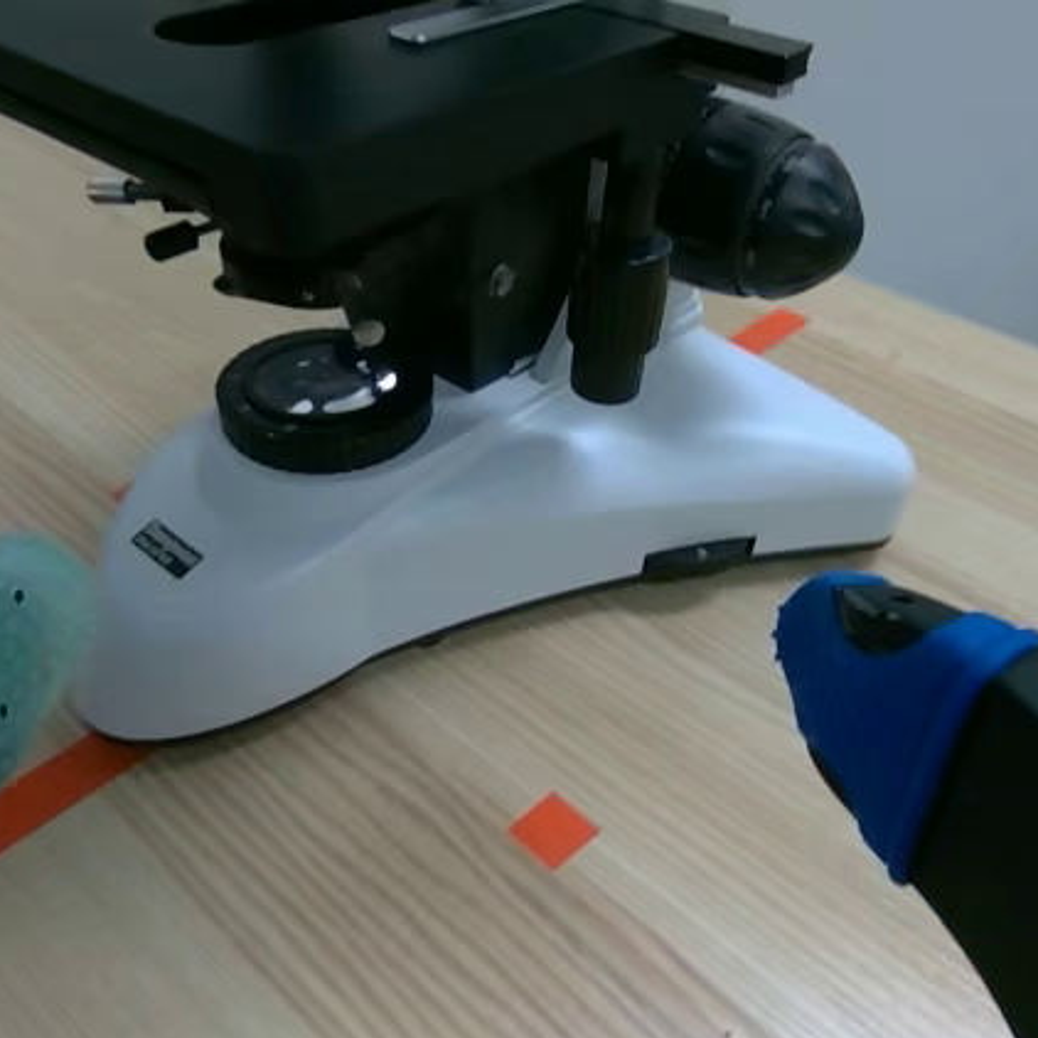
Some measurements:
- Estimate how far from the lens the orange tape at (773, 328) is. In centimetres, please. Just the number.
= 50.4
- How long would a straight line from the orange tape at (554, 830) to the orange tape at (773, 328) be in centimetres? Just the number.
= 32.9
